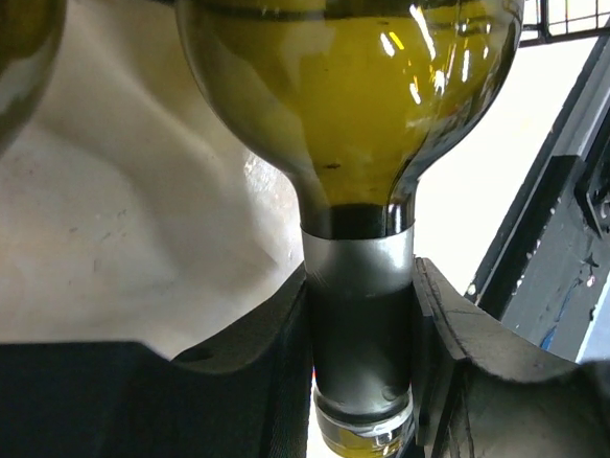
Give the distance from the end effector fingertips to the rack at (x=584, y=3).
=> about 10 inches
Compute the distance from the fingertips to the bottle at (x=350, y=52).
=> about 3 inches
